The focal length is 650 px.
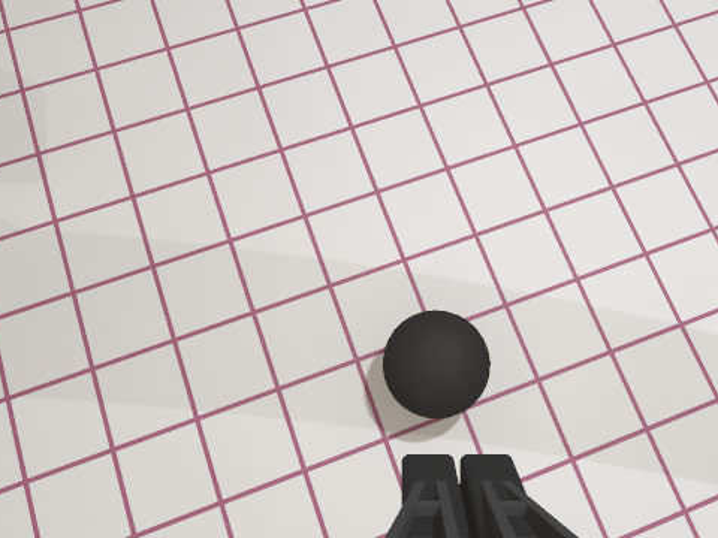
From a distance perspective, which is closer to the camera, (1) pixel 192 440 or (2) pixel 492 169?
(1) pixel 192 440

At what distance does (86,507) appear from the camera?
10.43 inches

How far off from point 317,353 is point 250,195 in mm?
80

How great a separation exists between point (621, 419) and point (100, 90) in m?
0.283

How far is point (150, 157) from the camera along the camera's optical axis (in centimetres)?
30.7

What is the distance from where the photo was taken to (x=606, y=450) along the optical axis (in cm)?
26.7

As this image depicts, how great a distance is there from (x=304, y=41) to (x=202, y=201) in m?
0.096

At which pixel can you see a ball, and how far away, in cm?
(436,363), 23.6 cm

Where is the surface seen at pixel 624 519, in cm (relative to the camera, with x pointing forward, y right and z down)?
(25.9, 10.9, 10.3)

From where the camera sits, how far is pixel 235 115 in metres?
0.313

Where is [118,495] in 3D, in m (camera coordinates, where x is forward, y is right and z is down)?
(0.266, -0.096, 0.091)

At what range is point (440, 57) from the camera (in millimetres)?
320

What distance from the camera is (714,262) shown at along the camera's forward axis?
0.947 feet

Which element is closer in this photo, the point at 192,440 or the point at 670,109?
the point at 192,440

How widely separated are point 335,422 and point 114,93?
18.8cm

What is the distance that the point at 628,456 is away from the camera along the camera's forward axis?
0.266 m

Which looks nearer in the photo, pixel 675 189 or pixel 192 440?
pixel 192 440

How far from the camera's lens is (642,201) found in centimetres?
29.8
